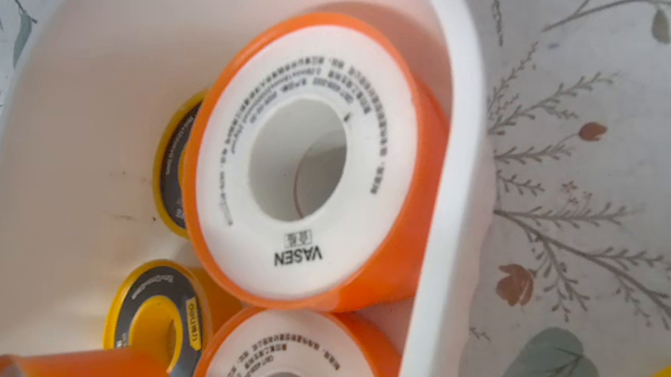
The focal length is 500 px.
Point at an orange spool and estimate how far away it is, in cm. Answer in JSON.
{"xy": [312, 237], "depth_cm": 12.3}
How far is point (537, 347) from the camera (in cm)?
14.4
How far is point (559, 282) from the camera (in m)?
0.14
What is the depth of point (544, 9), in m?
0.16
